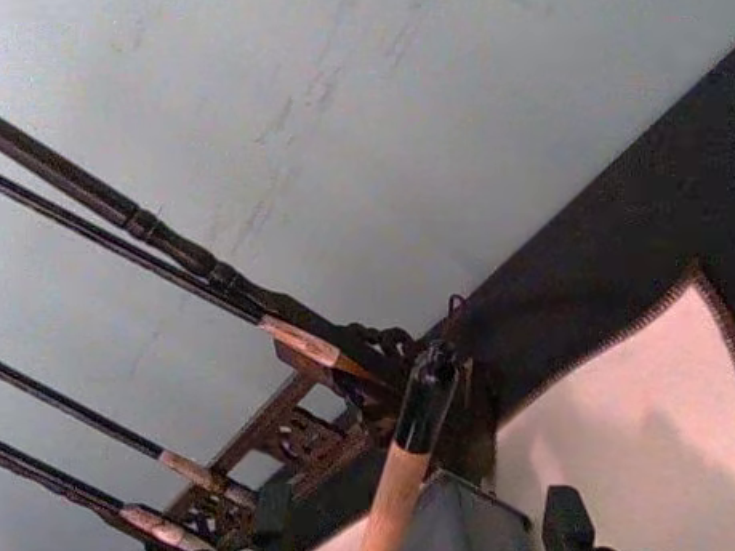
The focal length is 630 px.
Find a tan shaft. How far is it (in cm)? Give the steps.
Pixel: (402, 476)
Edges: (363, 535), (400, 547)
Apparent size = sqrt((400 - 363)^2 + (547 - 535)^2) = 39 px
Physical size ≈ 1.3 cm
Depth = focal length * physical size / apparent size = 630 * 1.3 / 39 = 21.0 cm
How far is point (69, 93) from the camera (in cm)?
41.6
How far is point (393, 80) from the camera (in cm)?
38.1
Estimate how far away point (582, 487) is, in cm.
25.6
